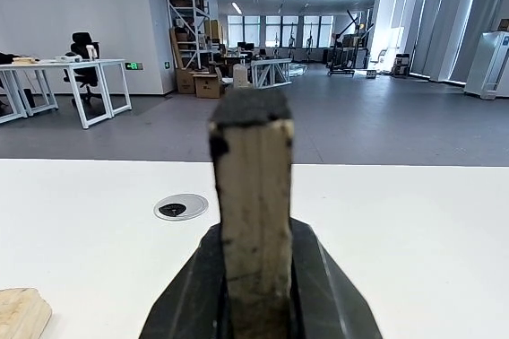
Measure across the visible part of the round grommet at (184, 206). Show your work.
Physical span: about 5.8 cm
Edge pixels: (154, 210), (208, 204)
Span in the image = sqrt((208 - 154)^2 + (210 - 204)^2) = 54 px
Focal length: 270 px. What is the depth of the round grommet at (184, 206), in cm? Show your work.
Depth = focal length * physical span / span in the image = 270 * 5.8 / 54 = 29.0 cm
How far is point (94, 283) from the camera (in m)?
0.21
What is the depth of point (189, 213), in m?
0.28
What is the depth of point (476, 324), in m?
0.18
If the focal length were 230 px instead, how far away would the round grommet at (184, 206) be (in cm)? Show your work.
Depth = focal length * physical span / span in the image = 230 * 5.8 / 54 = 24.7 cm
